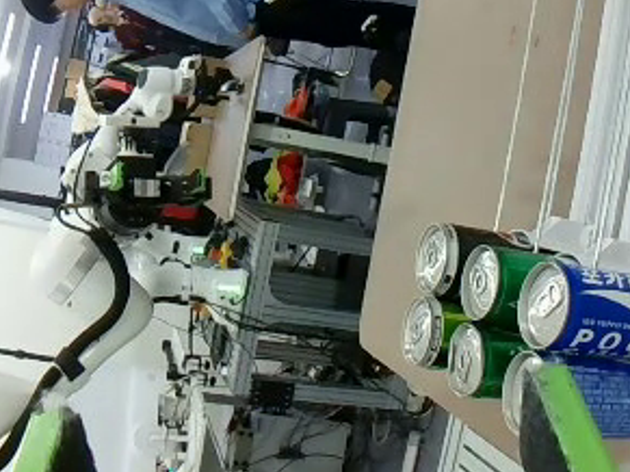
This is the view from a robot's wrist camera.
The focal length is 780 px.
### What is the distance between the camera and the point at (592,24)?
Roughly 0.679 m.

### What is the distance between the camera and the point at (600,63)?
Roughly 0.649 m.

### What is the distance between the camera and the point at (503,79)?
Roughly 0.835 m.

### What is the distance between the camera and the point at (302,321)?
Roughly 2.712 m.

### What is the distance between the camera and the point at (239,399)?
Roughly 2.709 m.

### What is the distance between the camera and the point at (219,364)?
Roughly 2.766 m.

